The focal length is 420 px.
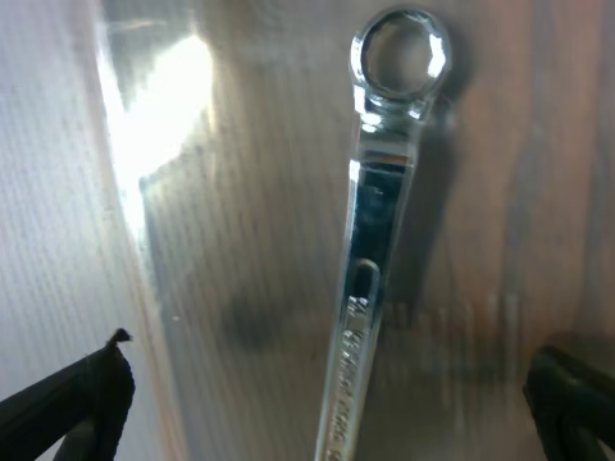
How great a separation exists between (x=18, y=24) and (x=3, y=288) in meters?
0.08

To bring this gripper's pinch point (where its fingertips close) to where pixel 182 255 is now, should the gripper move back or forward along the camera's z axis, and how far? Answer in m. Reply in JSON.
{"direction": "forward", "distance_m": 0.019}

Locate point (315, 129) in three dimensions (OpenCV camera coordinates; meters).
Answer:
(0.002, -0.024, 0.099)

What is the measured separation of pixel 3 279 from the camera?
13.1 centimetres

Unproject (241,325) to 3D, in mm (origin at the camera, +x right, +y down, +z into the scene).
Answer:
(-18, 26, 115)

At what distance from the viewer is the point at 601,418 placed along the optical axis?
67 mm

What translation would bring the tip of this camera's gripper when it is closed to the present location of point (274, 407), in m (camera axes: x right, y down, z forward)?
(-0.013, 0.016, 0.024)

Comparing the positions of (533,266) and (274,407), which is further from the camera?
(274,407)

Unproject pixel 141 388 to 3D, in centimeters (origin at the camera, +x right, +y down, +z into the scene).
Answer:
(-5.0, 4.8, 12.8)

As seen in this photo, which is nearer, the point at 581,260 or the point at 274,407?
the point at 581,260

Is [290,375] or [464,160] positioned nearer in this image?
[464,160]

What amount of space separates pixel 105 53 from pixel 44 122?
2.7 cm

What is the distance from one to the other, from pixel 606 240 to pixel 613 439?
43 millimetres

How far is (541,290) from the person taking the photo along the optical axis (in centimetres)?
9.4

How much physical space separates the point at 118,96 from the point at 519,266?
10.8 cm

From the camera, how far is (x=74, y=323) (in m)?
0.13

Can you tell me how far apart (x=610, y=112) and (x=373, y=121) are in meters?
0.05

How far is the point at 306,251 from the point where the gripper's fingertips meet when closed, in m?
0.03

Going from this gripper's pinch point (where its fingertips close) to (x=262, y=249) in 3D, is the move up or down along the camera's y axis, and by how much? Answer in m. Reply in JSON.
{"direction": "up", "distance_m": 0.030}

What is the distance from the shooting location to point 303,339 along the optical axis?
0.366 ft

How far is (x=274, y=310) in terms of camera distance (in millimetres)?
112

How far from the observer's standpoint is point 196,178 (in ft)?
0.35

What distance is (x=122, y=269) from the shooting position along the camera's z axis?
12.0 centimetres

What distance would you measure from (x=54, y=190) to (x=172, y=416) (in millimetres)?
75

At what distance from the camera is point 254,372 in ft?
0.39
